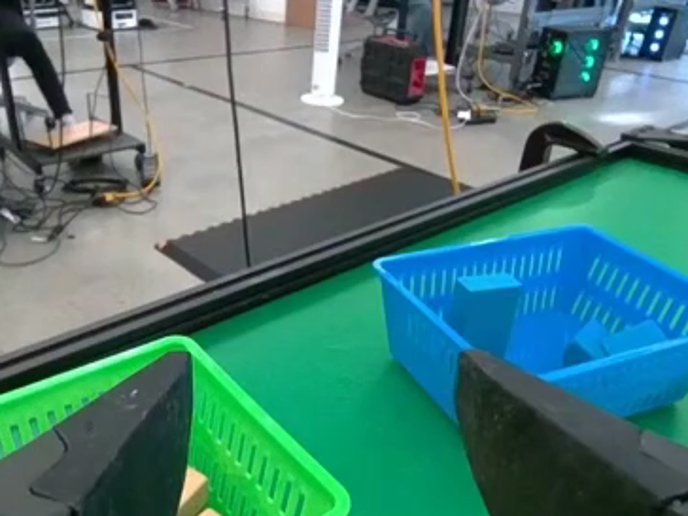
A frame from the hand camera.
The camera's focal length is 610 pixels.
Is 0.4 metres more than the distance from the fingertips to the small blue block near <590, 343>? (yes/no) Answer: yes
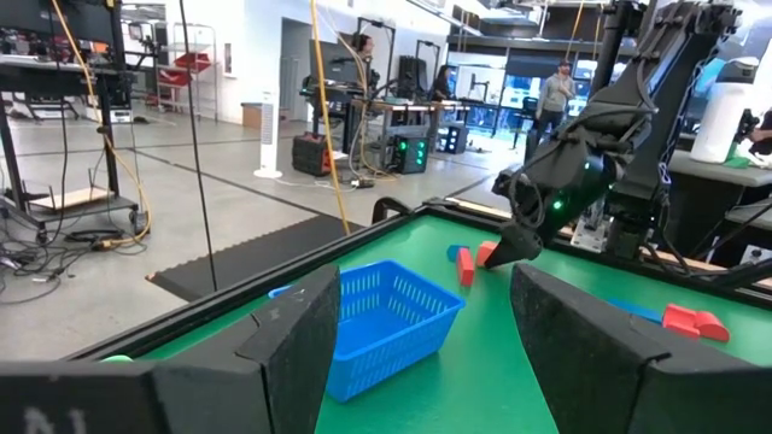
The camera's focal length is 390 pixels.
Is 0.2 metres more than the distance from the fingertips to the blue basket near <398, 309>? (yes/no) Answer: no
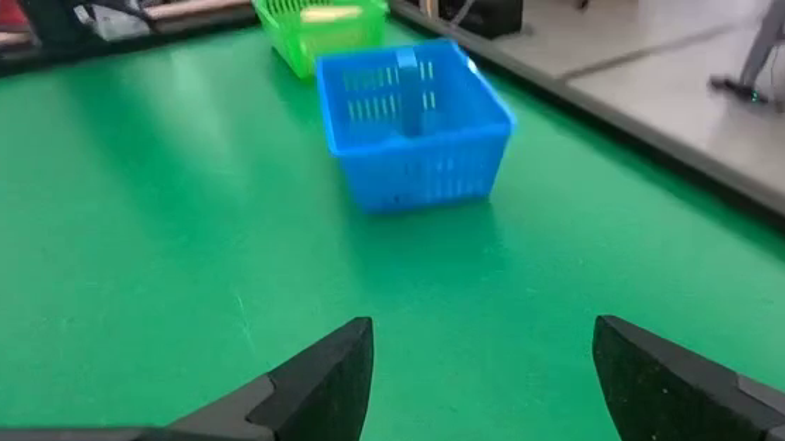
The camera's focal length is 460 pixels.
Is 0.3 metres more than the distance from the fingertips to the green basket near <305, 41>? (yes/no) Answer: no
